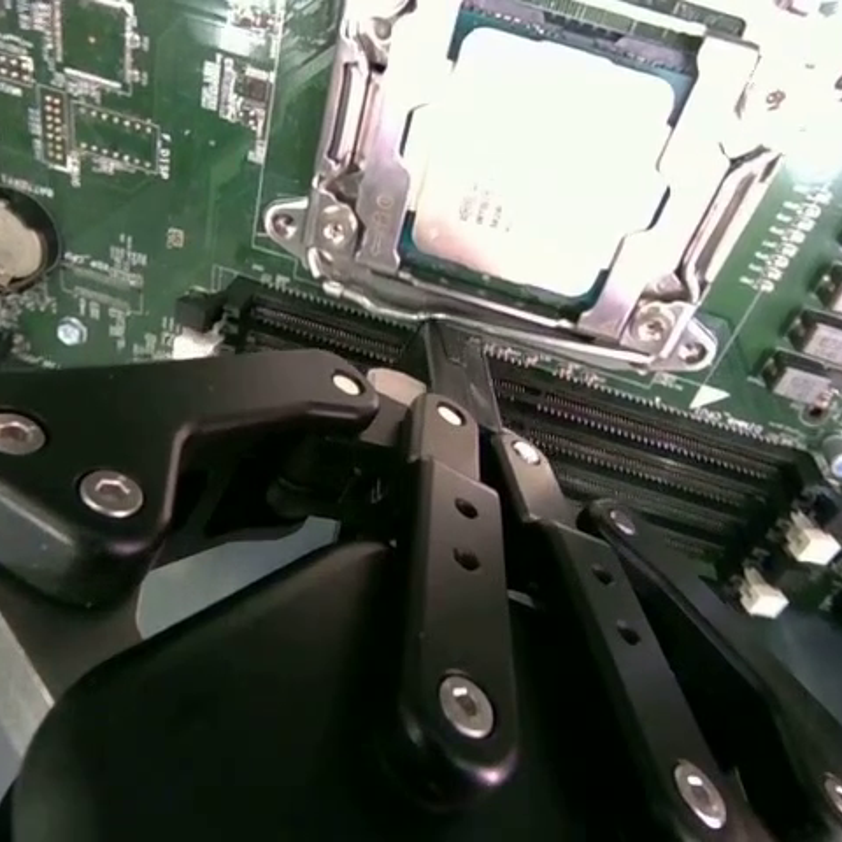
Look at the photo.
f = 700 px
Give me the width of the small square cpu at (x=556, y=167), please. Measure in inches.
It's about 1.9 in across.
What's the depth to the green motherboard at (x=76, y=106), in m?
Its depth is about 0.150 m.
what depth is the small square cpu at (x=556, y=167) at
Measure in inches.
Looks like 5.1 in.
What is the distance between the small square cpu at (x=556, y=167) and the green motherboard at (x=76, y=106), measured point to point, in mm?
roughly 104 mm
